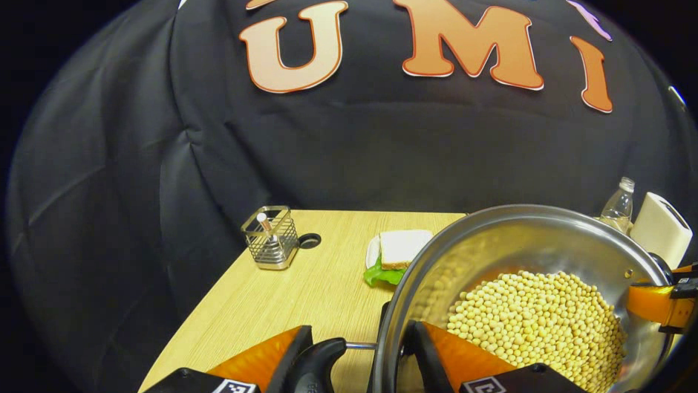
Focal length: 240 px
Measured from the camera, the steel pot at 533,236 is 17 cm away.
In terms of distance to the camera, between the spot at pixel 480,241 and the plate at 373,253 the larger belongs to the plate at 373,253.
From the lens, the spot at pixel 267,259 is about 43 cm away.
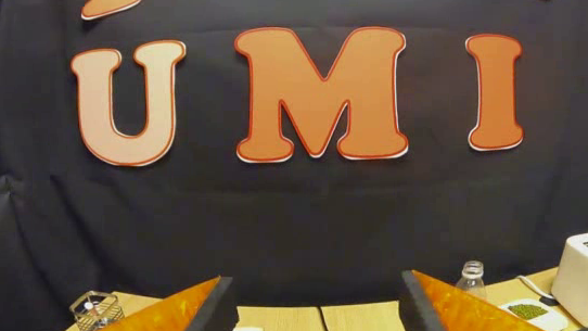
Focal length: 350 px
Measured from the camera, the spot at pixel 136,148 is 68 cm away.
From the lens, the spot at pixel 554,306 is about 50 cm away.
